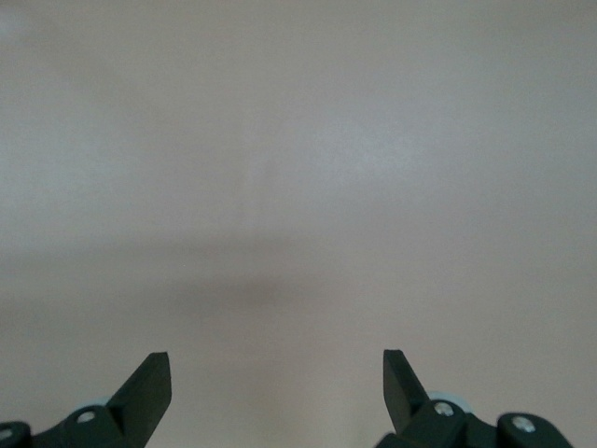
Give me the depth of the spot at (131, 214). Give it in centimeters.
64.7 centimeters
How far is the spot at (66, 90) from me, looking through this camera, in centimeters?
62.7 centimeters
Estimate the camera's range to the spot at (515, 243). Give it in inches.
24.7 inches
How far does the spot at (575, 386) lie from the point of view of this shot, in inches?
25.6 inches
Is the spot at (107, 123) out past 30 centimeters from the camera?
yes
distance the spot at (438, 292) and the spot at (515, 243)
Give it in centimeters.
15.7 centimeters
